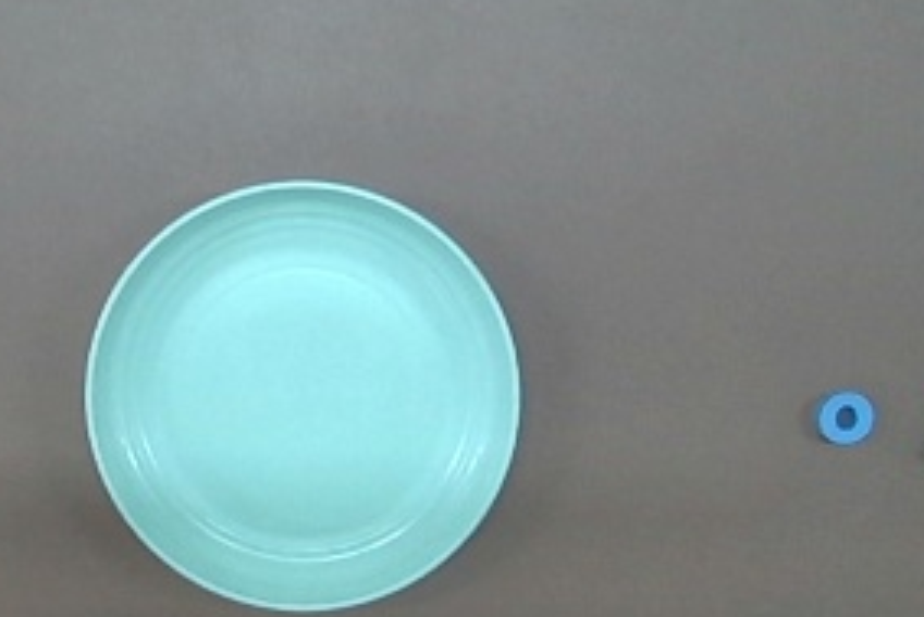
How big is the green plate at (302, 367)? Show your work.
Actual size ≈ 19.6 cm
Edge pixels: (86, 396), (517, 396)
Apparent size = 517 - 86 = 431 px
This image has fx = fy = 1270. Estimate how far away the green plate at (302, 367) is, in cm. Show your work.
Distance from the camera = focal length × actual size / apparent size = 1270 × 19.6 / 431 = 57.8 cm
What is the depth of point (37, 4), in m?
0.577
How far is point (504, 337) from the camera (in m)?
0.566
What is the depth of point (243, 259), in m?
0.585
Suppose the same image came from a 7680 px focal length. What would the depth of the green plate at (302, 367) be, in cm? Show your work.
Distance from the camera = focal length × actual size / apparent size = 7680 × 19.6 / 431 = 349.3 cm
